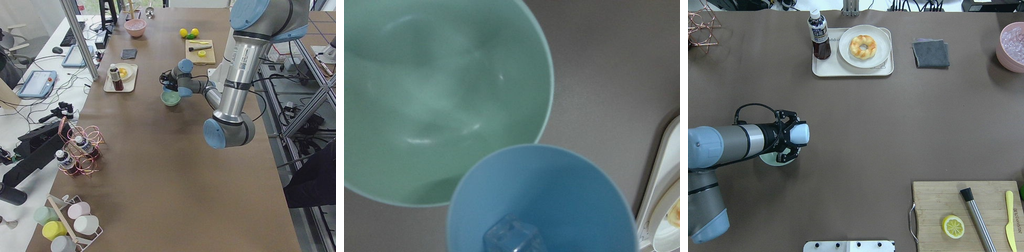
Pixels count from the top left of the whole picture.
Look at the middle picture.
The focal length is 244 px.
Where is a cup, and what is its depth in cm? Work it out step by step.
Location: (554, 189)
Edges: (452, 198), (624, 198)
Apparent span = 624 - 452 = 172 px
True span ≈ 9.5 cm
Distance = focal length × true span / apparent span = 244 × 9.5 / 172 = 13.5 cm
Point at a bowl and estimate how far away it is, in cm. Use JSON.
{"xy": [423, 105], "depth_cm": 19.1}
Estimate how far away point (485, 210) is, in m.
0.14
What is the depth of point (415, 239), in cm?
25.1
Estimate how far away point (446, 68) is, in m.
0.19
